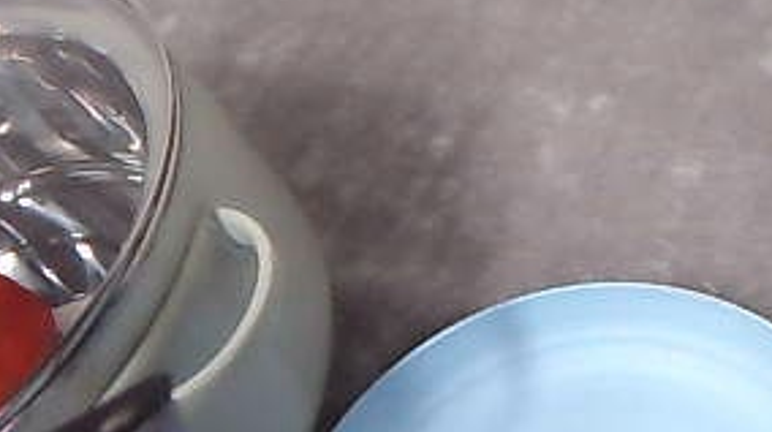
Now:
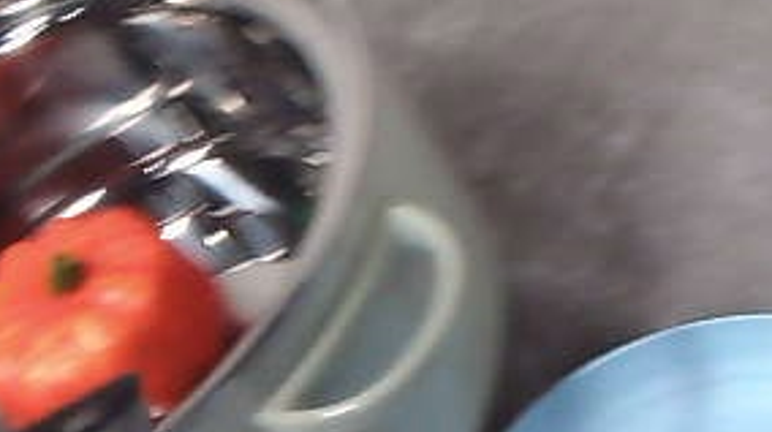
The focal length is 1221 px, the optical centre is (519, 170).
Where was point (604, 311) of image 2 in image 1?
[432, 300]
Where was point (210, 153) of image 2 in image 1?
[36, 185]
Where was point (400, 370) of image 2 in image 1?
[218, 359]
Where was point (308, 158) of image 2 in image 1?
[131, 177]
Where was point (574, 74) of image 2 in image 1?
[396, 83]
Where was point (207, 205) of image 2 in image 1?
[38, 234]
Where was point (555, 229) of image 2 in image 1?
[384, 229]
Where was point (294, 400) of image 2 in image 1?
hidden
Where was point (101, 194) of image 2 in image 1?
out of view
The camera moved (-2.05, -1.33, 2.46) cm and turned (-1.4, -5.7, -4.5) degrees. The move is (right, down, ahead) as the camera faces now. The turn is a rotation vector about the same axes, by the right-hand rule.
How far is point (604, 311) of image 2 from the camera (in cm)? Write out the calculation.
Same point in image 1: (432, 300)
Lens distortion: small
Corrected for the turn = (432, 300) rotated by (1.4, 5.7, 4.5) degrees = (545, 267)
Parallax in x = 545 - 604 = -59 px
Pixels from centre = 545 - 519 = 26 px
Depth = (focal length * move right - pixels from centre * move ahead) / parallax = (1221 * (-2.05) - 26 * 2.46) / (-59) = (-2503.05 - 63.96) / (-59) = -2567.01 / (-59) = 43.5 cm
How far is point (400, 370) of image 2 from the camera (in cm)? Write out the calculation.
Same point in image 1: (218, 359)
Lens distortion: small
Corrected for the turn = (218, 359) rotated by (1.4, 5.7, 4.5) degrees = (332, 306)
Parallax in x = 332 - 400 = -68 px
Pixels from centre = 332 - 519 = -187 px
Depth = (focal length * move right - pixels from centre * move ahead) / parallax = (1221 * (-2.05) - (-187) * 2.46) / (-68) = (-2503.05 - (-460.02)) / (-68) = -2043.03 / (-68) = 30.0 cm
